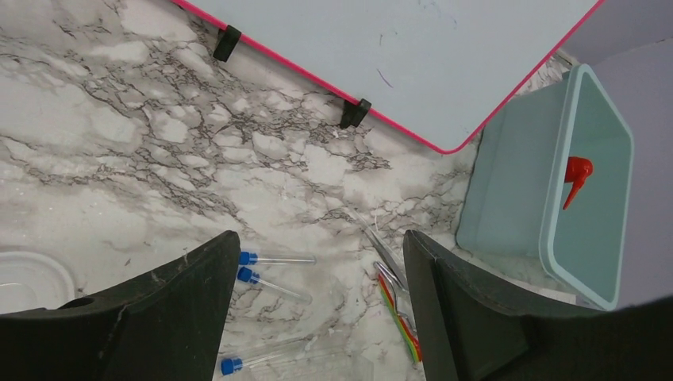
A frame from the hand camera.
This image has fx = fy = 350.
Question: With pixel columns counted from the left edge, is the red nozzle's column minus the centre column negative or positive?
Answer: positive

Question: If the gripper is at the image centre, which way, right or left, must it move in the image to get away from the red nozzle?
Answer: left

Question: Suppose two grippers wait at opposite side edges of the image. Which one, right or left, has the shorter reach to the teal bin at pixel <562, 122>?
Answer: right

